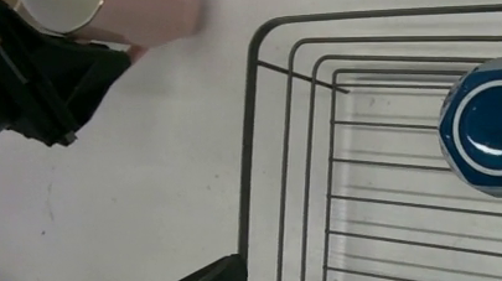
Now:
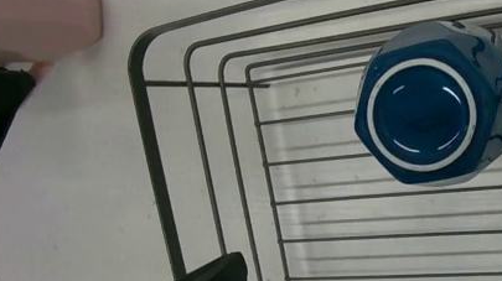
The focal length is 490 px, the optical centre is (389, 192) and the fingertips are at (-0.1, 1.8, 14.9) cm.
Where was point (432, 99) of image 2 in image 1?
out of view
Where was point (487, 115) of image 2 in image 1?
out of view
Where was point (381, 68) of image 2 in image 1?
[473, 83]
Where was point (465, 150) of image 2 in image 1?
out of view
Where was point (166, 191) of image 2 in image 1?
[250, 158]
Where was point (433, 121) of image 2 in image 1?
out of view
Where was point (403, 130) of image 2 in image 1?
[482, 137]
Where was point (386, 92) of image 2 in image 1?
[474, 102]
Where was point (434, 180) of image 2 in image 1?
[497, 185]
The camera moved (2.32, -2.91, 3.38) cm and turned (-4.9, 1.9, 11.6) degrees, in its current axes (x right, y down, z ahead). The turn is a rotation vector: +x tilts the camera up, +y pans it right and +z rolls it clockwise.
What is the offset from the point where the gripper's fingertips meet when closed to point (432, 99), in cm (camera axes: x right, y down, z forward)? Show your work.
Same point in image 1: out of view, so can't triangulate
Depth by eye ≈ 19.7 cm
Right of the camera = (x - centre x) * depth / focal length = (432 - 389) * 19.7 / 490 = 1.7 cm
Down from the camera = (y - centre y) * depth / focal length = (99 - 192) * 19.7 / 490 = -3.7 cm
Offset = (right, down, depth) - fingertips = (1.7, -3.7, 19.7) - (-0.1, 1.8, 14.9) = (1.8, -5.5, 4.8) cm
Between the fingers? no
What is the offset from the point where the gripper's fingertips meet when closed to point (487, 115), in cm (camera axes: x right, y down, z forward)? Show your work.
Same point in image 1: out of view, so can't triangulate
Depth by eye ≈ 19.5 cm
Right of the camera = (x - centre x) * depth / focal length = (487 - 389) * 19.5 / 490 = 3.9 cm
Down from the camera = (y - centre y) * depth / focal length = (115 - 192) * 19.5 / 490 = -3.1 cm
Offset = (right, down, depth) - fingertips = (3.9, -3.1, 19.5) - (-0.1, 1.8, 14.9) = (4.0, -4.9, 4.6) cm
Between the fingers? no
